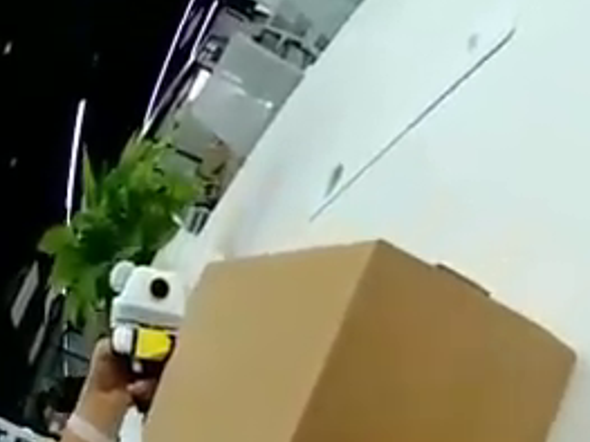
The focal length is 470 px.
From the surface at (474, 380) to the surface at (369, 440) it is 3.5 centimetres.
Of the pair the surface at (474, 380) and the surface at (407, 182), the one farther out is the surface at (407, 182).
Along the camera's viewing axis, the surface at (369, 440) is 10.3 centimetres out.
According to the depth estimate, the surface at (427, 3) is 47.4 centimetres from the camera.
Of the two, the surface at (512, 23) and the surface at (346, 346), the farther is the surface at (512, 23).
